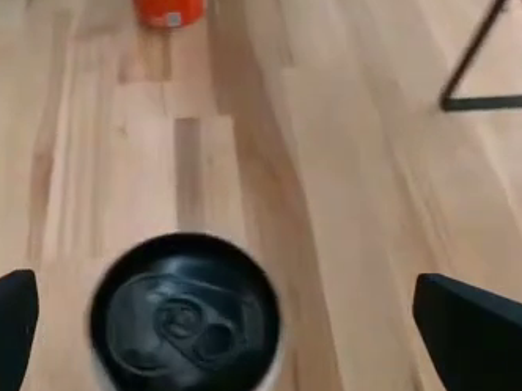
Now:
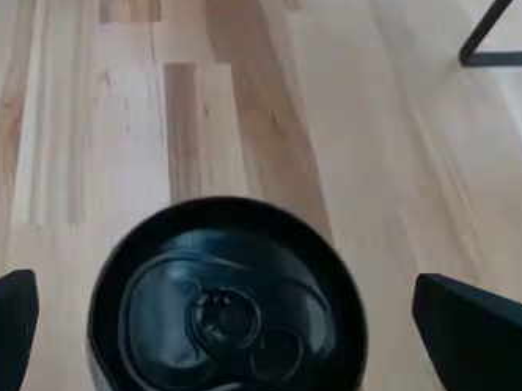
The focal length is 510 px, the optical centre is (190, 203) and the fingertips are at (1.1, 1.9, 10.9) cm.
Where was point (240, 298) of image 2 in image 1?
[193, 304]
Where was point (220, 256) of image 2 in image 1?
[181, 275]
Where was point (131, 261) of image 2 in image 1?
[117, 279]
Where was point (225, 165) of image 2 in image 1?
[226, 208]
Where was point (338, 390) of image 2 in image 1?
[259, 364]
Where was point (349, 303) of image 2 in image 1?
[271, 308]
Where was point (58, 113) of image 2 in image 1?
[82, 164]
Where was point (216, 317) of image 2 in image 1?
[176, 318]
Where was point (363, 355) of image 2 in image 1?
[277, 342]
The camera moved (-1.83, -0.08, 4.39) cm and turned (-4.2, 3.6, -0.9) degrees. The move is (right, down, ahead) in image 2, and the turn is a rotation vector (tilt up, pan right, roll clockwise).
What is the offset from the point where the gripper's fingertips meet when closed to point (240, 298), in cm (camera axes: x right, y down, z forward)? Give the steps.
Same point in image 1: (193, 304)
Lens distortion: small
With the camera's turn undone = (193, 304) rotated by (4.2, -3.6, 0.9) degrees = (160, 266)
Shift in x = 160 − 240 = -80 px
Pixels from centre = 160 − 190 = -30 px
Depth = (focal length × move right − pixels from centre × move ahead) / shift = (510 × (-1.83) − (-30) × 4.39) / (-80) = (-933.3 − (-131.7)) / (-80) = -801.6 / (-80) = 10.0 cm
Right of the camera = (x − centre x) × depth / focal length = (240 − 190) × 10.0 / 510 = 1.0 cm
Down from the camera = (y − centre y) × depth / focal length = (298 − 203) × 10.0 / 510 = 1.9 cm
From the fingertips = (right, down, depth) − fingertips = (1.0, 1.9, 10.0) − (1.1, 1.9, 10.9) = (-0.1, 0.0, -0.9) cm
Between the fingers? yes
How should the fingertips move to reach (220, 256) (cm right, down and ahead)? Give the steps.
Same point in image 1: (181, 275)
Lens distortion: small
With the camera's turn undone = (181, 275) rotated by (4.2, -3.6, 0.9) degrees = (148, 237)
Shift in x = 148 − 220 = -72 px
Pixels from centre = 148 − 190 = -42 px
Depth = (focal length × move right − pixels from centre × move ahead) / shift = (510 × (-1.83) − (-42) × 4.39) / (-72) = (-933.3 − (-184.38)) / (-72) = -748.92 / (-72) = 10.4 cm
Right of the camera = (x − centre x) × depth / focal length = (220 − 190) × 10.4 / 510 = 0.6 cm
Down from the camera = (y − centre y) × depth / focal length = (256 − 203) × 10.4 / 510 = 1.1 cm
From the fingertips = (right, down, depth) − fingertips = (0.6, 1.1, 10.4) − (1.1, 1.9, 10.9) = (-0.5, -0.8, -0.5) cm
Between the fingers? yes
